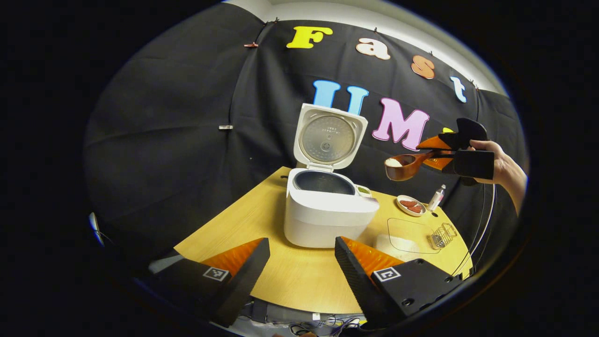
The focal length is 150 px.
[request] Tell me the distance between the surface at (377, 133) and the surface at (315, 163). [centimetres] Just the number.
[reply] 51.1
[request] camera to the surface at (381, 266) distance pls
[centimetres] Just the number.
[reply] 7.4
[request] I need to know if the surface at (315, 163) is closer than 90 cm to the camera.
[reply] yes
[request] What's the range from the camera to the surface at (377, 133) (centimetres)? Just the number.
[reply] 78.3
